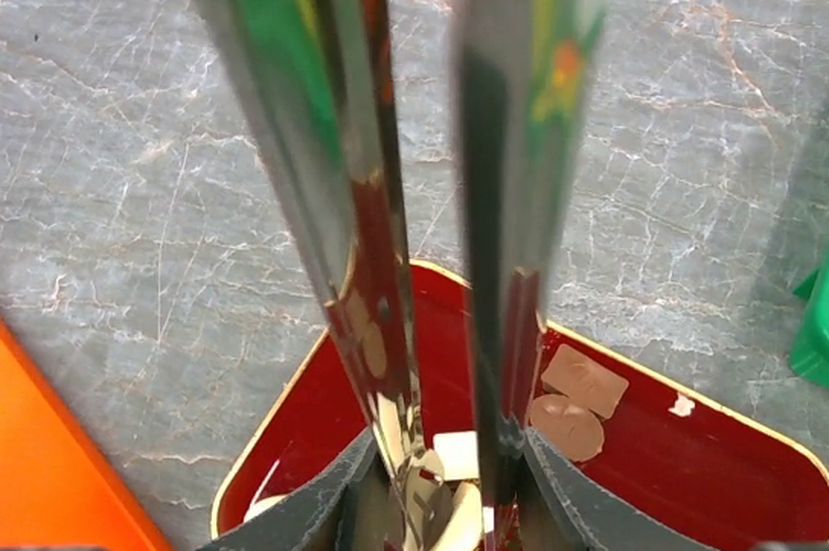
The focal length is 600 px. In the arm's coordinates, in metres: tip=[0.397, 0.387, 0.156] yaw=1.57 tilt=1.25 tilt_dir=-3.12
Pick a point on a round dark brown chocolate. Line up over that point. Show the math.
Round dark brown chocolate: at (566, 425)
Where the gripper would land: (452, 442)
Error right in the picture: about 0.042 m
Error up in the picture: about 0.035 m
Picture right, in the arm's axes = (cos(yaw), sin(yaw)) = (cos(1.57), sin(1.57)) = (0.001, 1.000)
Picture up, in the arm's axes = (-sin(yaw), cos(yaw)) = (-1.000, 0.001)
Move = error right * picture right + error up * picture up = 0.042 * (0.001, 1.000) + 0.035 * (-1.000, 0.001) = (-0.035, 0.042) m
New position = tip + move = (0.397, 0.387) + (-0.035, 0.042) = (0.362, 0.429) m
Length of the move = sqrt((-0.035)^2 + 0.042^2) = 0.055 m
Lined up already (within 0.02 m)? 0.055 >= 0.02, so no
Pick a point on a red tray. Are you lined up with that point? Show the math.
Red tray: at (715, 475)
Where the gripper would land: (452, 442)
Error right in the picture: about 0.110 m
Error up in the picture: about 0.013 m (measured parallel to the ground, though from here the point appears below the landing spot)
Picture right, in the arm's axes = (cos(yaw), sin(yaw)) = (cos(1.57), sin(1.57)) = (0.001, 1.000)
Picture up, in the arm's axes = (-sin(yaw), cos(yaw)) = (-1.000, 0.001)
Move = error right * picture right + error up * picture up = 0.110 * (0.001, 1.000) + 0.013 * (-1.000, 0.001) = (-0.013, 0.110) m
New position = tip + move = (0.397, 0.387) + (-0.013, 0.110) = (0.384, 0.497) m
Length of the move = sqrt((-0.013)^2 + 0.110^2) = 0.111 m
Lined up (within 0.02 m)? 0.111 >= 0.02, so no
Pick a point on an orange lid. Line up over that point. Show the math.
Orange lid: at (48, 490)
Where the gripper would land: (452, 442)
Error right in the picture: about -0.211 m
Error up in the picture: about 0.014 m (measured parallel to the ground, though from here the point appears below the landing spot)
Picture right, in the arm's axes = (cos(yaw), sin(yaw)) = (cos(1.57), sin(1.57)) = (0.001, 1.000)
Picture up, in the arm's axes = (-sin(yaw), cos(yaw)) = (-1.000, 0.001)
Move = error right * picture right + error up * picture up = -0.211 * (0.001, 1.000) + 0.014 * (-1.000, 0.001) = (-0.014, -0.211) m
New position = tip + move = (0.397, 0.387) + (-0.014, -0.211) = (0.383, 0.176) m
Length of the move = sqrt((-0.014)^2 + (-0.211)^2) = 0.211 m
Lined up already (within 0.02 m)? 0.211 >= 0.02, so no
